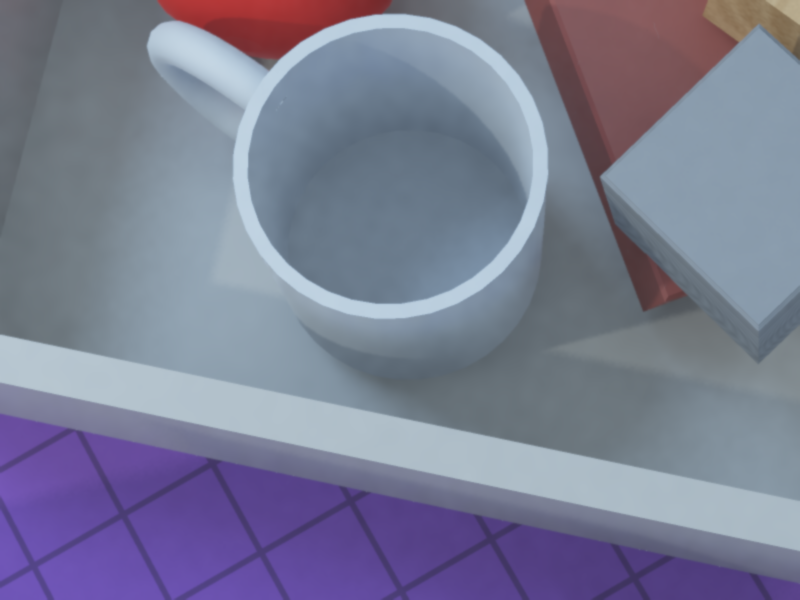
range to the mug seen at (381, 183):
461 mm.
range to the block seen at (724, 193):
374 mm.
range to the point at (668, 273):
414 mm.
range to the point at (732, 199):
374 mm.
